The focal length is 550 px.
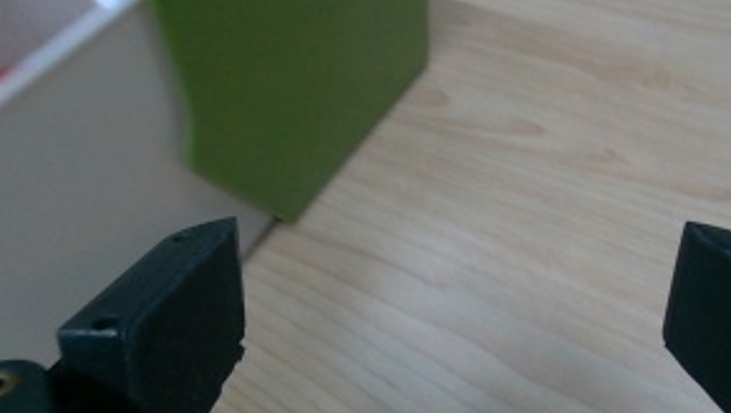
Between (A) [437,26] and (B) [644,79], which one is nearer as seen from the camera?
(B) [644,79]

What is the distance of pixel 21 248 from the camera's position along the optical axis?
134mm

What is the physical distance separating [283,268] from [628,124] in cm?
17.0

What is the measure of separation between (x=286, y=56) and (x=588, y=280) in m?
0.136

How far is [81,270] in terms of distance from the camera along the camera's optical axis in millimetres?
152

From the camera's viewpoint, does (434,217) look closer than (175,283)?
No

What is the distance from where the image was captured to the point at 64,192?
138mm

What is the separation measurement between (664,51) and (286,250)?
21.9 centimetres

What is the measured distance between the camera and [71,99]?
5.12 inches

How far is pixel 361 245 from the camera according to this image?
0.222 m

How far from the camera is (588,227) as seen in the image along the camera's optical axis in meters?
0.216

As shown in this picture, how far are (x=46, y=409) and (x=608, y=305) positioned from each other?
0.608 ft

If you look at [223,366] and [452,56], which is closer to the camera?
[223,366]

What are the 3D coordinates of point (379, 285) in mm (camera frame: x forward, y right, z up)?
(210, 6, -31)

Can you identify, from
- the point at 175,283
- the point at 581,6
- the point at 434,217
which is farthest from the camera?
the point at 581,6

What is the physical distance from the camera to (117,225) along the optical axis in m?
0.157

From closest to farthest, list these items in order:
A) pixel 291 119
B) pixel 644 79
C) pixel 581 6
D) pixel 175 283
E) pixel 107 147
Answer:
pixel 175 283 → pixel 107 147 → pixel 291 119 → pixel 644 79 → pixel 581 6

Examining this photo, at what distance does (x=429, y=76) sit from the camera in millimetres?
283

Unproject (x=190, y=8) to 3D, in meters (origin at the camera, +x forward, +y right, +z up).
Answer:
(0.145, -0.044, 0.051)

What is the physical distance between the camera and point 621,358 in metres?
0.182

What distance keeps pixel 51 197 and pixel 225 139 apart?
2.11 inches

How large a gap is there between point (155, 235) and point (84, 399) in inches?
4.51

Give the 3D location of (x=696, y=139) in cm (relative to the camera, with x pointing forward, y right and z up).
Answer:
(23.9, 15.0, 3.0)
